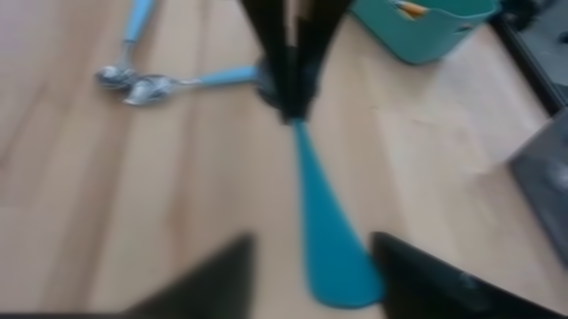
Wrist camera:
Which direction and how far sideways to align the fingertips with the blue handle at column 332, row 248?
right 0.5cm
